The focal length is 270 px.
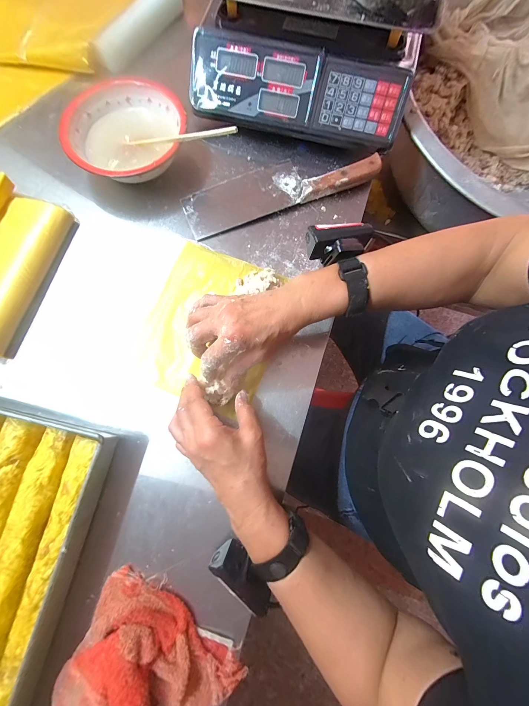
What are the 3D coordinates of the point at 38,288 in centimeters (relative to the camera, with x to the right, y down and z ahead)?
(-31.1, -8.8, 36.7)

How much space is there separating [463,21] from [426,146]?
41.9 centimetres

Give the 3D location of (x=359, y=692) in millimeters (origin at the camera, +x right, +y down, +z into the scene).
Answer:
(80, 284, 224)

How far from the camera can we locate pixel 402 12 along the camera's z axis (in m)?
0.34

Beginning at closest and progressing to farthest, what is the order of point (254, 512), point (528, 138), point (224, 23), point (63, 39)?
point (254, 512) → point (224, 23) → point (63, 39) → point (528, 138)

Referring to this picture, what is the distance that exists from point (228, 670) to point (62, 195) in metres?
0.67

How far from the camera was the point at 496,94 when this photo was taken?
1.736ft

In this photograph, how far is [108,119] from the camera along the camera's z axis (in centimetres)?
40.7

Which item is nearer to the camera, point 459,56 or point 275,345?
point 275,345

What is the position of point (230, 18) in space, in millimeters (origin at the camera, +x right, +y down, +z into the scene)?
(-49, -486, 389)

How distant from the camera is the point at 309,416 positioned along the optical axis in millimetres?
495

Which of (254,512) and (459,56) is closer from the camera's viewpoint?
(254,512)

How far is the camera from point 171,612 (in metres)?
0.28

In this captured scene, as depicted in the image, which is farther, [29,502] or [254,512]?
[29,502]

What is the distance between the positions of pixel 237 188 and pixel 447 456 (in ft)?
1.41

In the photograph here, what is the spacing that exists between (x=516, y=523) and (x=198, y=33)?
2.080 feet

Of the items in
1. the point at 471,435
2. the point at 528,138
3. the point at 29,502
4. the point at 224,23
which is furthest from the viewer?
the point at 528,138

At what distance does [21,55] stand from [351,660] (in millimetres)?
927

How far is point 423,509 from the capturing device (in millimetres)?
187

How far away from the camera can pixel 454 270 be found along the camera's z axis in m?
0.27

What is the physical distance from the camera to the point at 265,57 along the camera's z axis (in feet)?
1.25

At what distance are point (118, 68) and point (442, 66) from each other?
599 millimetres

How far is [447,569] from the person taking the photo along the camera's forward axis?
0.527 ft
